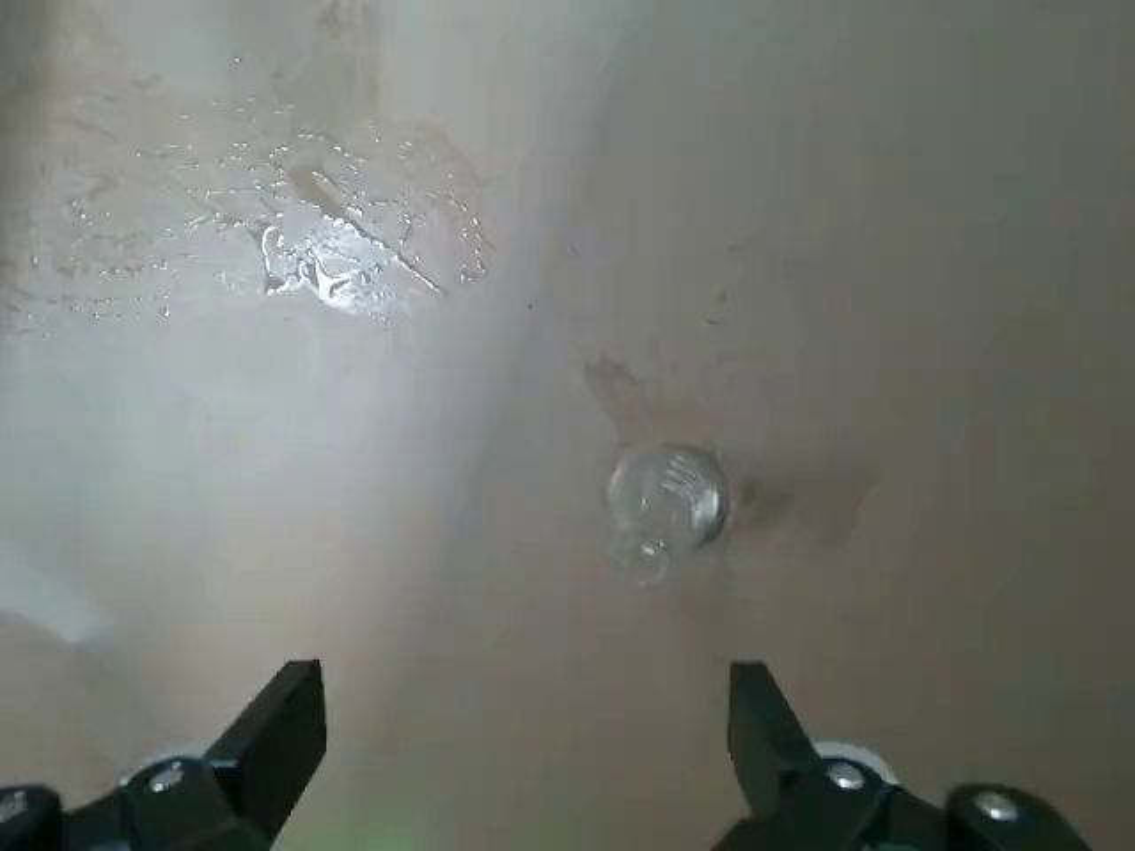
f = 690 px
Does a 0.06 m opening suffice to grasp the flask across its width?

No

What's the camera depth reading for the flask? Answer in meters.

Approx. 0.549 m

